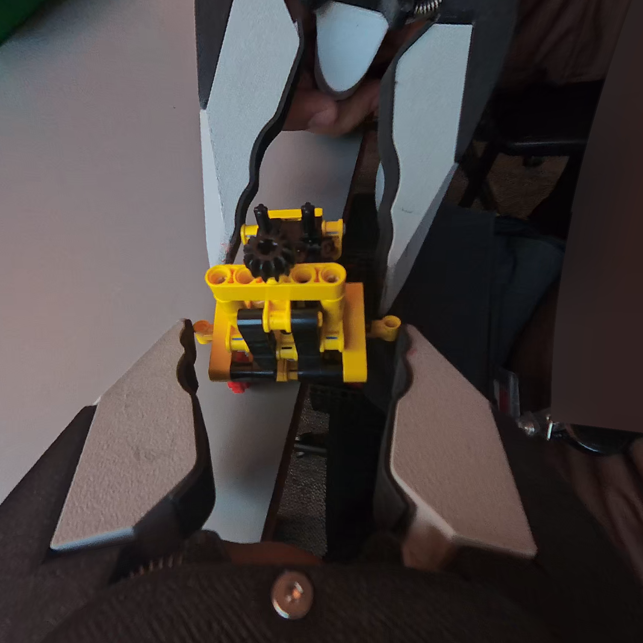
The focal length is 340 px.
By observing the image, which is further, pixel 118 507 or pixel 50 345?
pixel 50 345

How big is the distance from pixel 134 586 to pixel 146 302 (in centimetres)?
14.9

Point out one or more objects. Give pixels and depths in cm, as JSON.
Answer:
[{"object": "yellow-and-black plastic lego model", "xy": [285, 321], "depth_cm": 10.1}]

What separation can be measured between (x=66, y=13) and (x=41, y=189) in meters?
0.20

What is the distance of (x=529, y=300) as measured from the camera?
31.3 cm

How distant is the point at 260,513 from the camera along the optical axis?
0.13 metres

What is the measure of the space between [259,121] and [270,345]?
0.08 metres

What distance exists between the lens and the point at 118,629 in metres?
0.04

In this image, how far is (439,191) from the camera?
0.14 m

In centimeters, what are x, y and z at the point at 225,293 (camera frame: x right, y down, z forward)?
(-2.8, -0.8, 9.9)

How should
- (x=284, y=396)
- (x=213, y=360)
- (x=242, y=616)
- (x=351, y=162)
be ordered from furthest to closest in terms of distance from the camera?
(x=351, y=162)
(x=284, y=396)
(x=213, y=360)
(x=242, y=616)

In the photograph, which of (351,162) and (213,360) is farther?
(351,162)

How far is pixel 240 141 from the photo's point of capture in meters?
0.13

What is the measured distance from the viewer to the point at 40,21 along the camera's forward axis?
0.972 ft

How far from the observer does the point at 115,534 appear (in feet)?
0.18

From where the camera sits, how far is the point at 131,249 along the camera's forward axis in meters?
0.19

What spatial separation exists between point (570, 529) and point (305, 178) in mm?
202

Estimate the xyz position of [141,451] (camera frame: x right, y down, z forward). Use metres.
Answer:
(-0.040, 0.029, 0.071)
